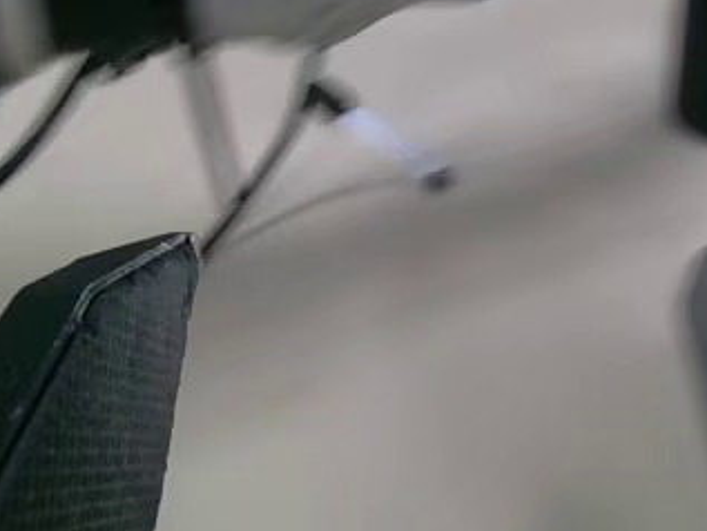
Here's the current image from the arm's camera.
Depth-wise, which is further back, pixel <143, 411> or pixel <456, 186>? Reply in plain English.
For pixel <143, 411> versus pixel <456, 186>, the deeper object is pixel <456, 186>.
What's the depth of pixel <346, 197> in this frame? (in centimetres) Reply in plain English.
Pixel <346, 197> appears at a camera distance of 37cm.
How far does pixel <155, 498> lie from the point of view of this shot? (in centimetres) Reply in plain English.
In camera coordinates, pixel <155, 498> has a depth of 9cm.
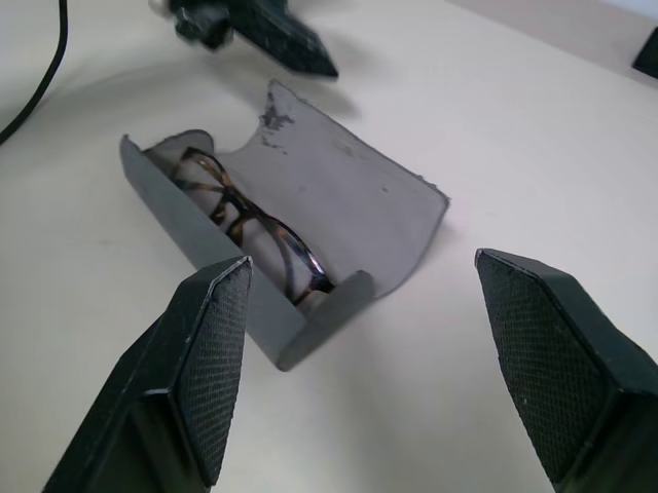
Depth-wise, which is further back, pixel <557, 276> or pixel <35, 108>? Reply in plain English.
For pixel <557, 276> versus pixel <35, 108>, the deeper object is pixel <35, 108>.
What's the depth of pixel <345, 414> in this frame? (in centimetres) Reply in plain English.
Pixel <345, 414> appears at a camera distance of 16cm.
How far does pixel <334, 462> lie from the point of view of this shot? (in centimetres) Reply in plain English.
In camera coordinates, pixel <334, 462> has a depth of 15cm.
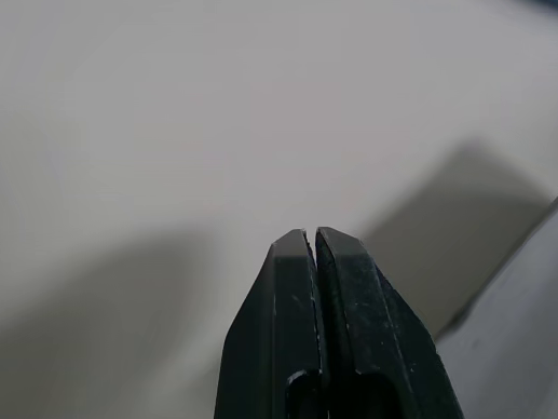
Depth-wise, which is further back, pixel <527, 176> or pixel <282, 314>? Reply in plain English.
For pixel <527, 176> versus pixel <282, 314>, the deeper object is pixel <527, 176>.
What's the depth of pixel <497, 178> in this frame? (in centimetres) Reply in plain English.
Pixel <497, 178> appears at a camera distance of 19cm.
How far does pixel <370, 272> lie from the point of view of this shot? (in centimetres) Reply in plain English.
In camera coordinates, pixel <370, 272> has a depth of 7cm.
